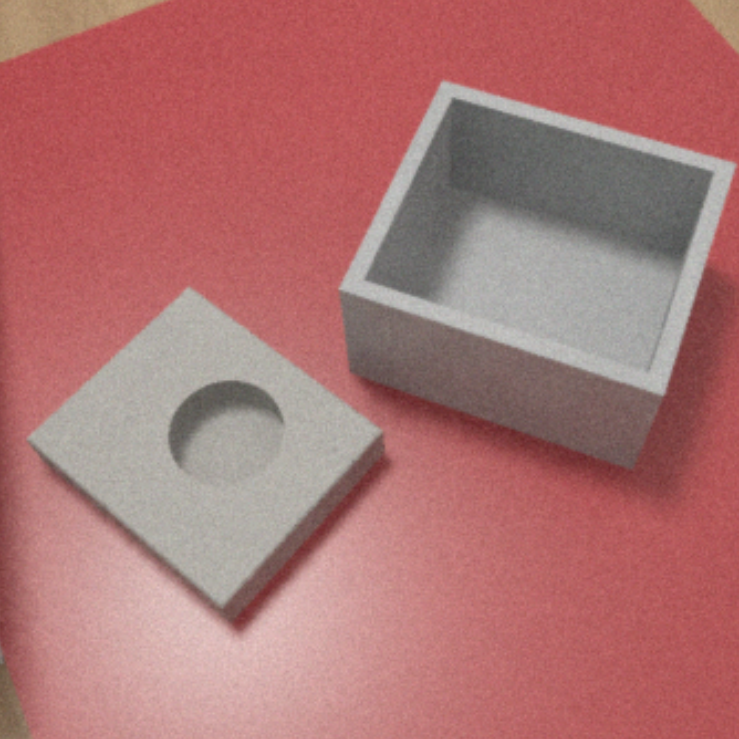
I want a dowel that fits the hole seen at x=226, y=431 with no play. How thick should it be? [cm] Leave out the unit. 2.6
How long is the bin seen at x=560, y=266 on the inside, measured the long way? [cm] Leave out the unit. 6.2
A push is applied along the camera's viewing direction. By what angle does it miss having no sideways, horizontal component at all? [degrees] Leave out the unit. 28
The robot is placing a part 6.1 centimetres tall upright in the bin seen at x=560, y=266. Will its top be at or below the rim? No
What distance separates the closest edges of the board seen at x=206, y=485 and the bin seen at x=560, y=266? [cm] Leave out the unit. 1.1
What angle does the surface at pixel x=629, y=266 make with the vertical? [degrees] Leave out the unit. 90
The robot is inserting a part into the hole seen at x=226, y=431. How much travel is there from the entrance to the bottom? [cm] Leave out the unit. 1.0
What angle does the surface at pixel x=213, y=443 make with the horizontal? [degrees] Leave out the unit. 0
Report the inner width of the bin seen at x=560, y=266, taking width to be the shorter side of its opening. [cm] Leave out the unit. 5.4
